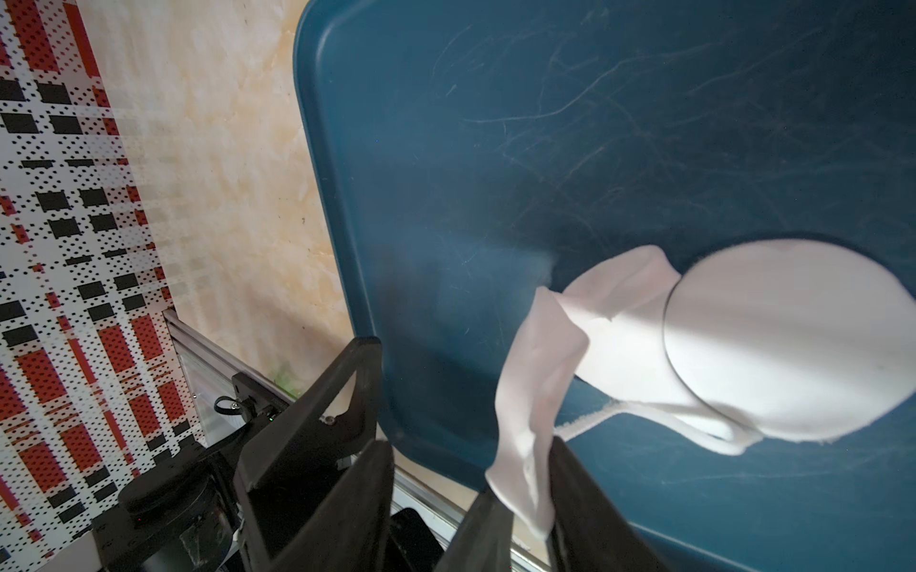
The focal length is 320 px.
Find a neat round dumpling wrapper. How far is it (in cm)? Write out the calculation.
Location: (788, 337)
Edge pixels: (789, 240), (789, 440)
Apparent size = 440 − 240 = 200 px
Actual size ≈ 6.7 cm
Depth = focal length × actual size ÷ apparent size = 320 × 6.7 ÷ 200 = 10.7 cm
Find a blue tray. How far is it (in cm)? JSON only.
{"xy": [494, 149], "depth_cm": 14.2}
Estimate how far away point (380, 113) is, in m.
0.169
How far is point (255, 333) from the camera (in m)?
0.336
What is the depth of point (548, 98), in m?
0.125
